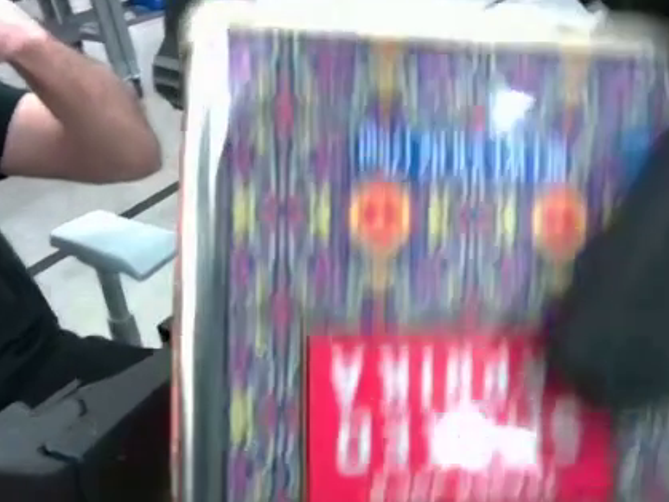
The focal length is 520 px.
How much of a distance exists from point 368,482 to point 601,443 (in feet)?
0.098

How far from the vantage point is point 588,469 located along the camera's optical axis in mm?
65

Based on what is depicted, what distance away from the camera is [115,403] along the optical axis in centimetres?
7.2

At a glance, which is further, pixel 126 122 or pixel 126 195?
pixel 126 195

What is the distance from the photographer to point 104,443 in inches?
2.50

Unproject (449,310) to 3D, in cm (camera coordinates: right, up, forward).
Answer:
(1.4, -0.7, 6.3)

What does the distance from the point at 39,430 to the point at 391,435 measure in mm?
44

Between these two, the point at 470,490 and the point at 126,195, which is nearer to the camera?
the point at 470,490

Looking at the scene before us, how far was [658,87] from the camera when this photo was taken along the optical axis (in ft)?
0.219

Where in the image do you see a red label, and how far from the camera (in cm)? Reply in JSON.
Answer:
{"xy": [372, 434], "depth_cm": 6.3}

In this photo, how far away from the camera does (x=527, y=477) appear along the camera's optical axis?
0.064 metres

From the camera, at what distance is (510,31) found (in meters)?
0.065

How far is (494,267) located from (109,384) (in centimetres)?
5.9

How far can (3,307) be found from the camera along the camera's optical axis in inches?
22.71

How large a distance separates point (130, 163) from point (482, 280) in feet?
1.796

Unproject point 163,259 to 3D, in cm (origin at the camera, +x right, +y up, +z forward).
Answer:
(-24.1, -1.3, 73.2)

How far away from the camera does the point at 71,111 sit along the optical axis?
479 mm
